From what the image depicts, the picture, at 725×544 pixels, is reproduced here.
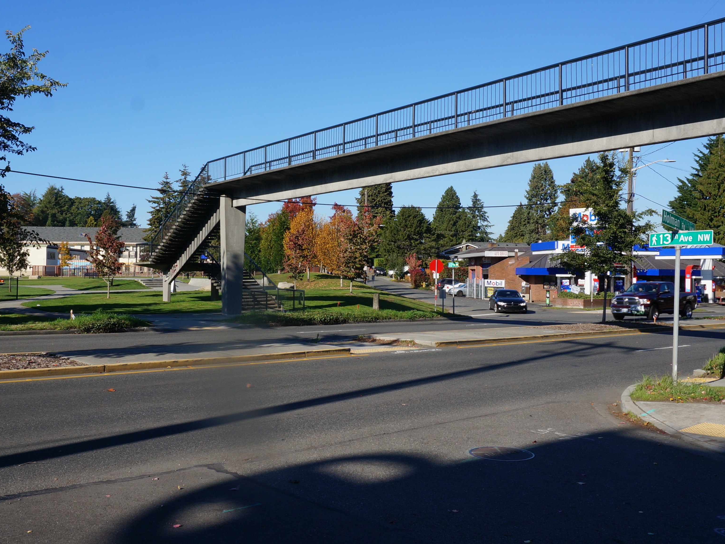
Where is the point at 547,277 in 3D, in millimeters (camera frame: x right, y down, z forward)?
(16430, 490, 63732)

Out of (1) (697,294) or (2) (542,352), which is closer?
(2) (542,352)

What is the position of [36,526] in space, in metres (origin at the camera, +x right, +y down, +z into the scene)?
(-2.62, 2.04, 5.53)

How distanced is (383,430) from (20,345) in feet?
43.8

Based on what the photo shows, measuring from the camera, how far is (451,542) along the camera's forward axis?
549 centimetres

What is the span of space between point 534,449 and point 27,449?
6.01 metres

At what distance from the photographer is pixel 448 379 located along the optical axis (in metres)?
14.5

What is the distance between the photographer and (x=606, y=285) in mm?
36716

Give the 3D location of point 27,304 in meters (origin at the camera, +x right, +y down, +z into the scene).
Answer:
(-17.88, 1.72, 36.47)

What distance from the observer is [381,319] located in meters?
32.6

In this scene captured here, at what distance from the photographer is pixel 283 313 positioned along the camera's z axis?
105 ft

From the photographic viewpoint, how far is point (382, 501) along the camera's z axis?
646cm

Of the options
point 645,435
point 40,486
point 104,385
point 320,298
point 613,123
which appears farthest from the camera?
point 320,298

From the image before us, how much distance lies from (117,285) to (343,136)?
136ft

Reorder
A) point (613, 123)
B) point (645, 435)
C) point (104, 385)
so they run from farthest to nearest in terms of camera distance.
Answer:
1. point (613, 123)
2. point (104, 385)
3. point (645, 435)

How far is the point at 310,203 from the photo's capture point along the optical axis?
3795 cm

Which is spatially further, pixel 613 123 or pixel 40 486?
pixel 613 123

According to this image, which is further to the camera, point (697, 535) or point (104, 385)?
point (104, 385)

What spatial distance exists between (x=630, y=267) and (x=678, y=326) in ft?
75.3

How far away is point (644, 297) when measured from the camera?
3919 cm

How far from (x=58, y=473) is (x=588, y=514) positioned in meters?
5.12

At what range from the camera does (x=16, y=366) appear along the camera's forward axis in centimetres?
1385

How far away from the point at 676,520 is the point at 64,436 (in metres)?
6.81
